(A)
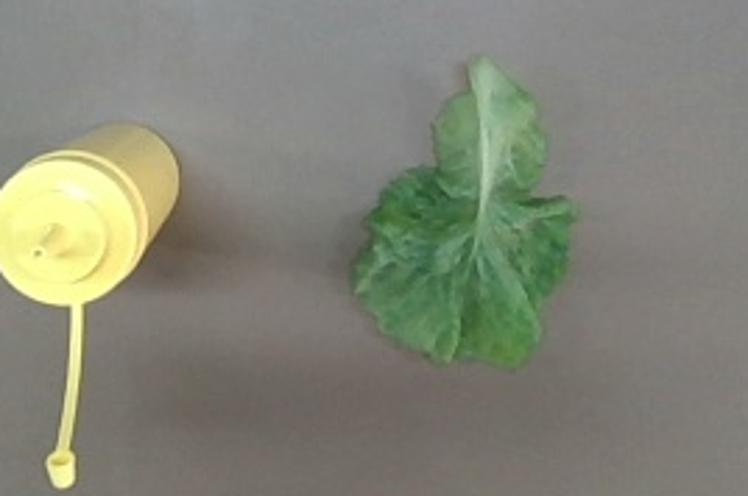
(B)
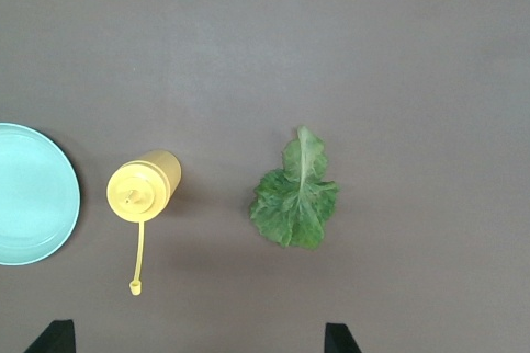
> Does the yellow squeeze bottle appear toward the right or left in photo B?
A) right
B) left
B) left
